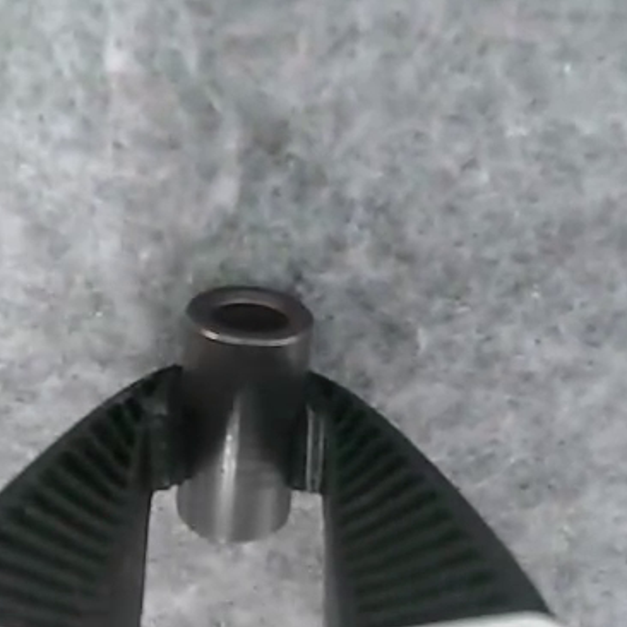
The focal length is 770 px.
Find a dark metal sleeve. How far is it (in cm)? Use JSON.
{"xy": [249, 334], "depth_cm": 10.5}
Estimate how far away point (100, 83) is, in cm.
11.1
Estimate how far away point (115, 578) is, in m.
0.090
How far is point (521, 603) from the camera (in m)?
0.081
